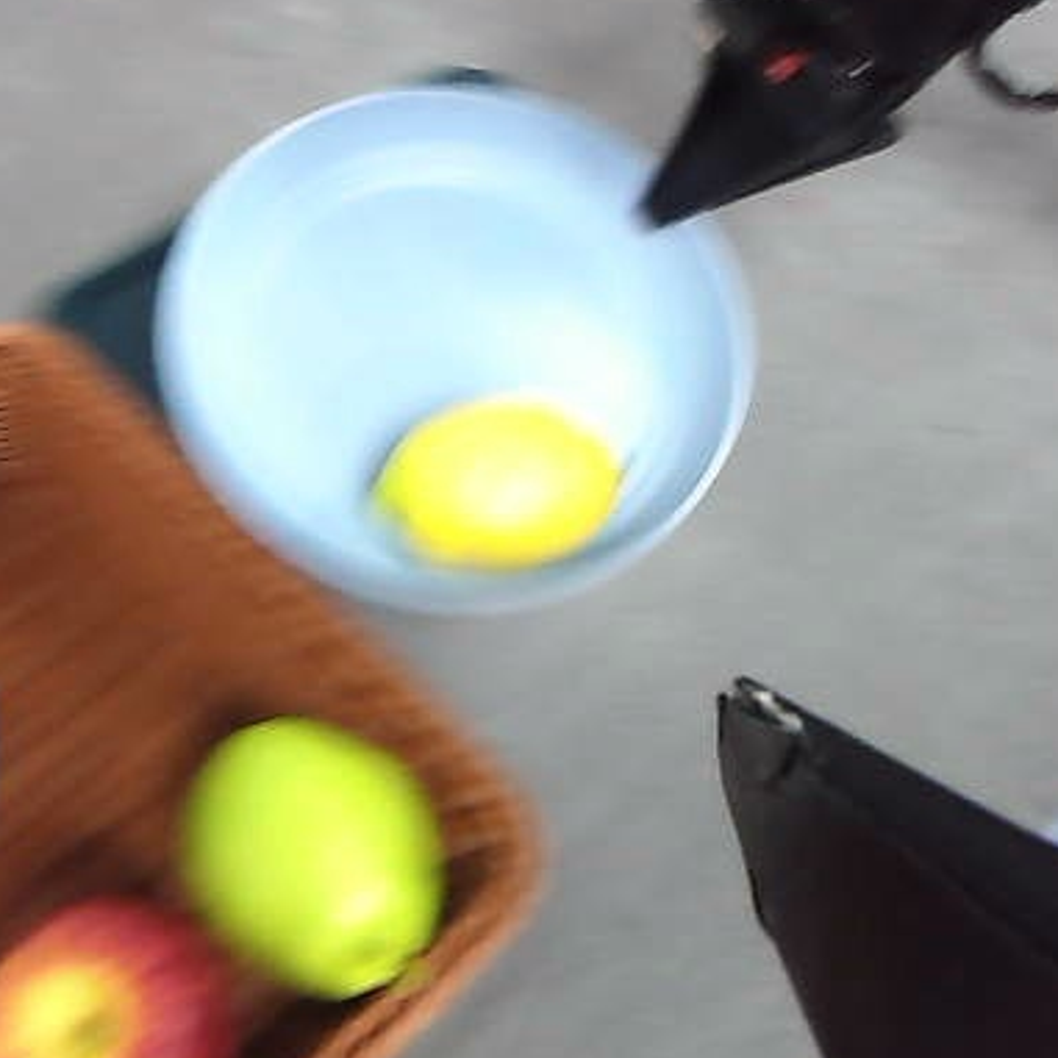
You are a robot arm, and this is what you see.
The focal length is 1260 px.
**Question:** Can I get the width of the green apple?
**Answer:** I'd say 8.4 cm.

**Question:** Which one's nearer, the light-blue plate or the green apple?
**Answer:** That would be the green apple.

